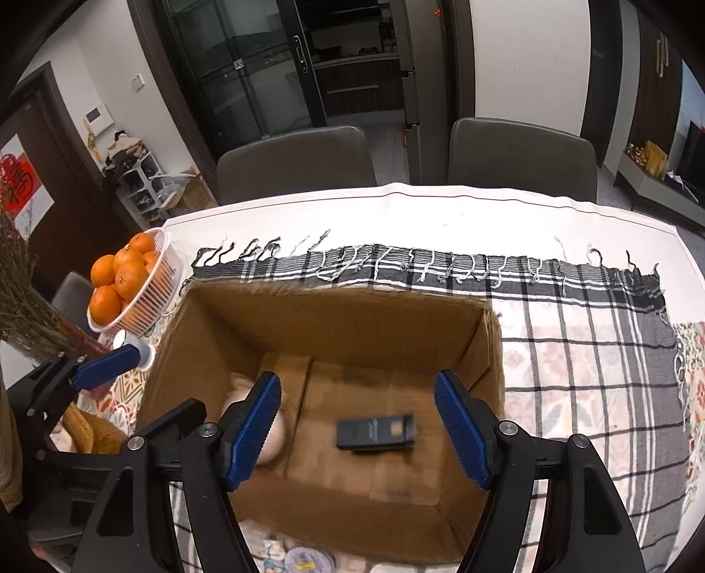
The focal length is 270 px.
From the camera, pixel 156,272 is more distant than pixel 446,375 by 26.1 centimetres.
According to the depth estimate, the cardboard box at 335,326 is 21.1 centimetres from the camera.
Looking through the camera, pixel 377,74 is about 214.0 centimetres away.
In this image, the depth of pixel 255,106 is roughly 109.9 centimetres.
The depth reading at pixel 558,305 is 28.8 centimetres.
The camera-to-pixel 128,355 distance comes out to 13.8 centimetres.
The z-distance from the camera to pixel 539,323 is 28.2 centimetres.
